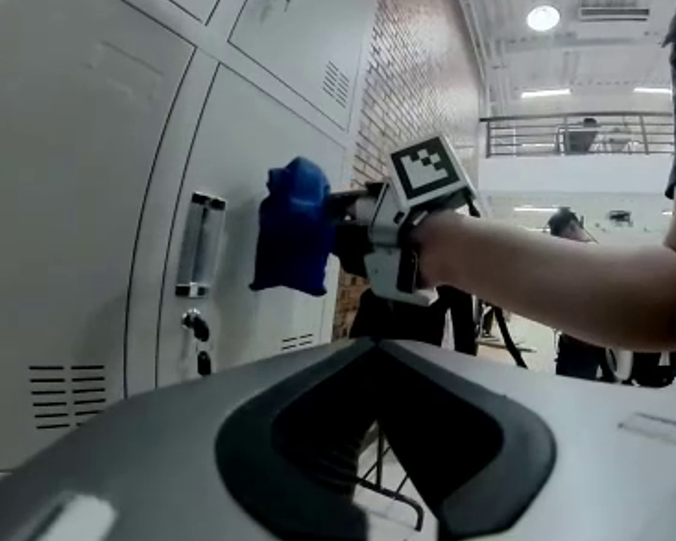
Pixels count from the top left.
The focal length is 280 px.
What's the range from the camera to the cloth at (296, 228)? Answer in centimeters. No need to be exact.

Around 28 centimeters.

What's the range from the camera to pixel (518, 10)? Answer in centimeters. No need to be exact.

Around 237 centimeters.

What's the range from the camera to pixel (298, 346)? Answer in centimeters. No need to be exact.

Around 43 centimeters.

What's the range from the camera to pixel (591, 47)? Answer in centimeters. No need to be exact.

Around 230 centimeters.

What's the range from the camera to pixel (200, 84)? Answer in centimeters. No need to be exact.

Around 23 centimeters.

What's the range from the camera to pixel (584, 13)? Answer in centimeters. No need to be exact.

Around 194 centimeters.

